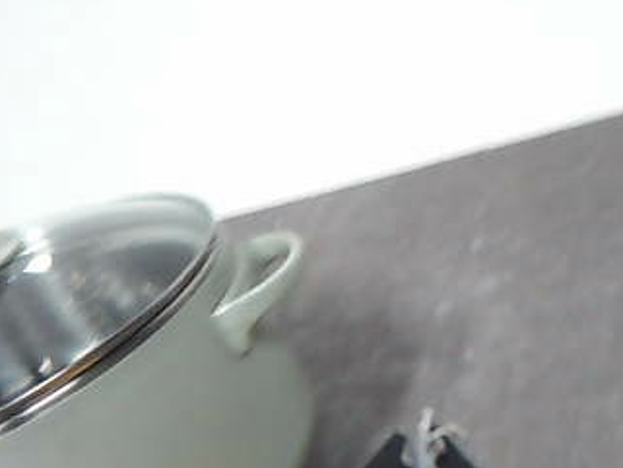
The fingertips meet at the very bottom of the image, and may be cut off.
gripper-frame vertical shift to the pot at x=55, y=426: 0.096 m down.
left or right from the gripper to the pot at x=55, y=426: Left.
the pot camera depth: 0.328 m.
